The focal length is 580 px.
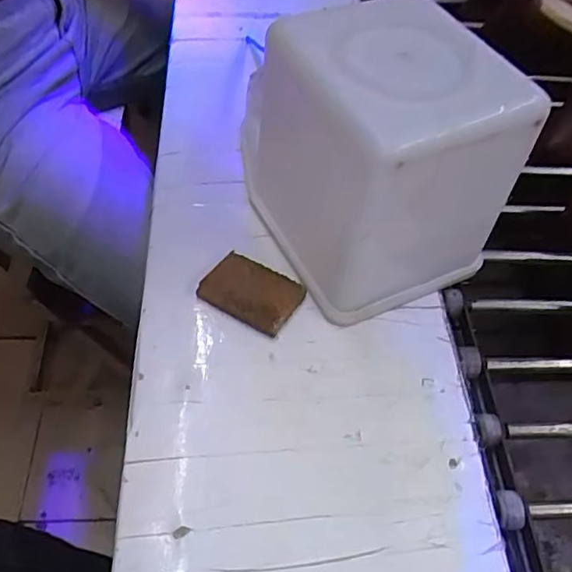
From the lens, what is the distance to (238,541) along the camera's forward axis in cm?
34.0

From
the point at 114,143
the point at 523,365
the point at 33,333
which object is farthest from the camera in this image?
the point at 33,333

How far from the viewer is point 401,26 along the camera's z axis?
0.39 metres

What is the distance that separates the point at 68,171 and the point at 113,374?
0.67 metres

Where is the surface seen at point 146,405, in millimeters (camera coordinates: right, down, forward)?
(-93, 80, 385)

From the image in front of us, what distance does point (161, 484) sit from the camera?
1.167ft

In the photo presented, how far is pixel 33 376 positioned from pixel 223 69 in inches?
37.72

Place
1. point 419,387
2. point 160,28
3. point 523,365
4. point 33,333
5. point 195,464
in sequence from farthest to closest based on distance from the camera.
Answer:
point 33,333, point 160,28, point 523,365, point 419,387, point 195,464

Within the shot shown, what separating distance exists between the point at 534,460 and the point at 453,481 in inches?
10.87

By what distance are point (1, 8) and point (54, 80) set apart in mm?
94

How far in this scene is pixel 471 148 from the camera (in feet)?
1.13

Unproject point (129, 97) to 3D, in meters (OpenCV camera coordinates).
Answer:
(-0.231, -0.278, 0.861)

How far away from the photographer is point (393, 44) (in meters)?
0.38

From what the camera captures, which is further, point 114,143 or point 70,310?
point 70,310

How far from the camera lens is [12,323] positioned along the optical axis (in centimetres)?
130.2

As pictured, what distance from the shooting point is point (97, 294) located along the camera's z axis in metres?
0.63

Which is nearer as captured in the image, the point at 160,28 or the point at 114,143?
the point at 114,143

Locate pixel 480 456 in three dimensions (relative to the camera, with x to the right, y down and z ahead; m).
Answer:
(0.129, 0.113, 0.385)

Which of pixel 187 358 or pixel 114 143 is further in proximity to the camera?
pixel 114 143

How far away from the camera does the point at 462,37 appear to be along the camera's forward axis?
0.39m

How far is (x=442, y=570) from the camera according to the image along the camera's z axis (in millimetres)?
339

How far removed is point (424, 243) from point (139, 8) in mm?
709

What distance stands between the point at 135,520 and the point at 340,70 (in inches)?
11.74
